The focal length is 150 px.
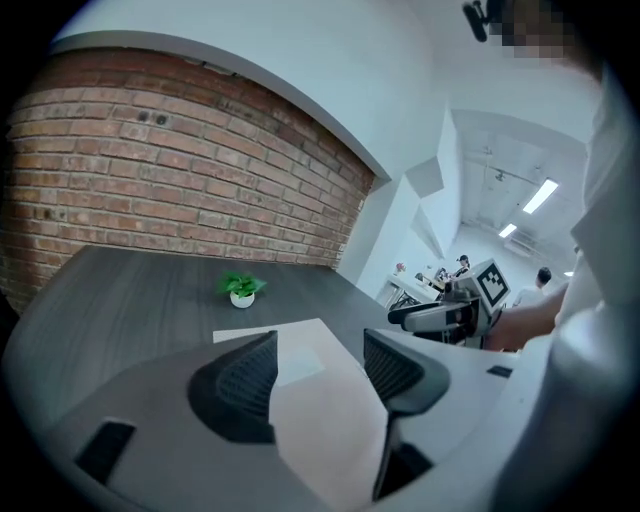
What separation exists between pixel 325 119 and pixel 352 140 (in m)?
0.15

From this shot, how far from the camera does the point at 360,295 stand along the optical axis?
0.73 meters

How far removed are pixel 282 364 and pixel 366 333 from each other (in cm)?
19.1

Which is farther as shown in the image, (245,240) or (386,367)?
(245,240)

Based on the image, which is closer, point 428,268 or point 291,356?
point 291,356

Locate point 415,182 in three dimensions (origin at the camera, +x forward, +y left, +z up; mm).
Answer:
(843, -621, 487)

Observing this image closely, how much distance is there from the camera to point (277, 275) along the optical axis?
1.991 feet

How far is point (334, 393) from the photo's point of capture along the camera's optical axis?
0.605 ft

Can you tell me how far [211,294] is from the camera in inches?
13.93

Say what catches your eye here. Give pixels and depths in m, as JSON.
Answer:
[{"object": "small white pot", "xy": [242, 301], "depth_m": 0.346}]

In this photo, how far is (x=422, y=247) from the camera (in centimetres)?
217.5

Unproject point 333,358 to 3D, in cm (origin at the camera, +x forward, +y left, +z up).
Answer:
(25.3, -2.3, -19.5)

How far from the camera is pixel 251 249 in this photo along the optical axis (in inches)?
24.68

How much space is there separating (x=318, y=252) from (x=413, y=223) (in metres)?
1.31

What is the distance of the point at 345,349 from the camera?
11.20 inches

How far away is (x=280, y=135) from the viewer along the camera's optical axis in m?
0.49

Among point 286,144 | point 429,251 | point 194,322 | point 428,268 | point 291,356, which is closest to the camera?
point 291,356

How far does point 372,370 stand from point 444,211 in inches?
95.52
